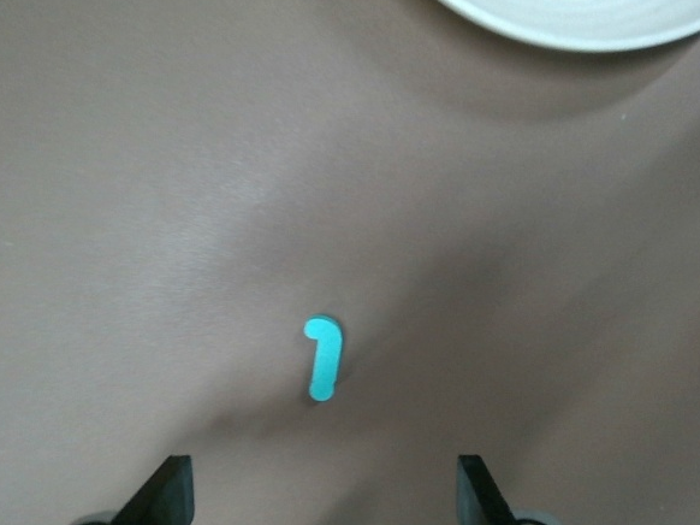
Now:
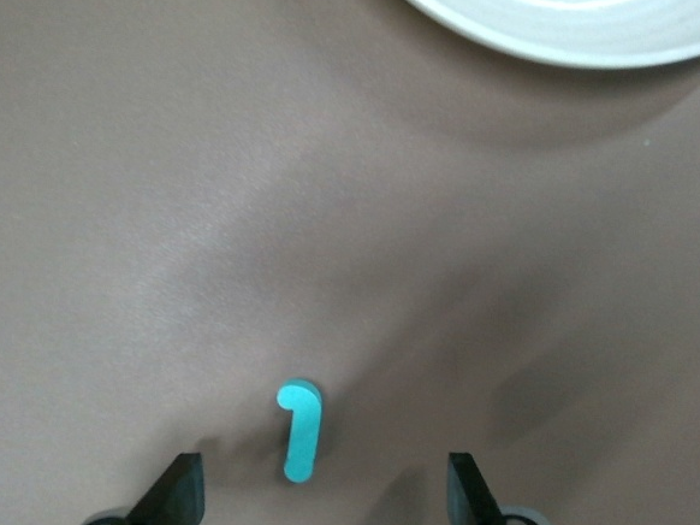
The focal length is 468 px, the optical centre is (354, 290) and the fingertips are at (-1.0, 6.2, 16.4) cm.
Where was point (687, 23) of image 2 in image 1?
[660, 12]
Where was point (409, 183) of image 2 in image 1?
[419, 148]
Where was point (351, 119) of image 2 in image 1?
[371, 91]
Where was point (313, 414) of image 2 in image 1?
[335, 344]
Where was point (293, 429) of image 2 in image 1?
[317, 356]
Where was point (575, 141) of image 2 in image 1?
[562, 114]
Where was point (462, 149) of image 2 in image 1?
[465, 119]
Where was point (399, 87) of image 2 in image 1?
[413, 63]
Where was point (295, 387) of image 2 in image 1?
[319, 320]
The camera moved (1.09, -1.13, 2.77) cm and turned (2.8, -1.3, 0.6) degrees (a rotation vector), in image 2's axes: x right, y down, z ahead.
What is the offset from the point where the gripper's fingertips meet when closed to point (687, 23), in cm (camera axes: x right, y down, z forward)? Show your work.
In image 1: (660, 12)
Lens distortion: small
Corrected for the turn = (660, 12) rotated by (-2.8, 1.3, -0.6) degrees = (664, 35)
Disparity in x = 664 - 687 = -23 px
Pixels from centre = 664 - 354 = 310 px
Depth = (focal length * move right - pixels from centre * move ahead) / disparity = (468 * 1.09 - 310 * 2.77) / (-23) = (510.12 - 858.7) / (-23) = -348.58 / (-23) = 15.2 cm
Right of the camera: about 10.9 cm
Down from the camera: about -8.8 cm
Offset = (right, down, depth) - fingertips = (10.9, -8.8, 15.2) - (-1.0, 6.2, 16.4) = (11.9, -15.0, -1.2) cm
Is that point where the fingertips would close? no
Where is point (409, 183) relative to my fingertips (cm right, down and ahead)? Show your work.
In image 1: (419, 148)
Lens distortion: small
Corrected for the turn = (419, 148) rotated by (-2.8, 1.3, -0.6) degrees = (428, 171)
Disparity in x = 428 - 409 = 19 px
Pixels from centre = 428 - 354 = 74 px
Depth = (focal length * move right - pixels from centre * move ahead) / disparity = (468 * 1.09 - 74 * 2.77) / 19 = (510.12 - 204.98) / 19 = 305.14 / 19 = 16.1 cm
Right of the camera = (x - centre x) * depth / focal length = (409 - 354) * 16.1 / 468 = 1.9 cm
Down from the camera = (y - centre y) * depth / focal length = (183 - 290) * 16.1 / 468 = -3.7 cm
Offset = (right, down, depth) - fingertips = (1.9, -3.7, 16.1) - (-1.0, 6.2, 16.4) = (2.9, -9.9, -0.3) cm
Is that point where the fingertips would close? no
